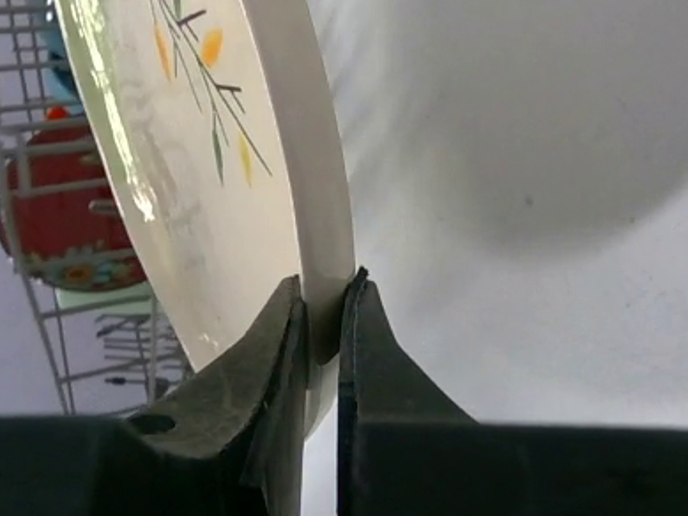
**Does the plate at pixel [152, 59] fall at a range of less than 30 cm from the camera?**
Yes

**What distance is pixel [296, 94] from the camera at, in centimetres?**
Around 11.3 cm

**please estimate depth for pixel [637, 350]
(Unit: centimetres)**
Around 20.2 cm

**Is the camera closer to pixel [259, 248] than to pixel [214, 264]?**
Yes

**Is pixel [623, 80] further away from the camera than pixel [542, 253]?**
No

**pixel [32, 375] further than 51 cm from cam**
Yes

**So how far is the plate at pixel [152, 59] from pixel [637, 350], in centimetres?**
Around 16.8 cm

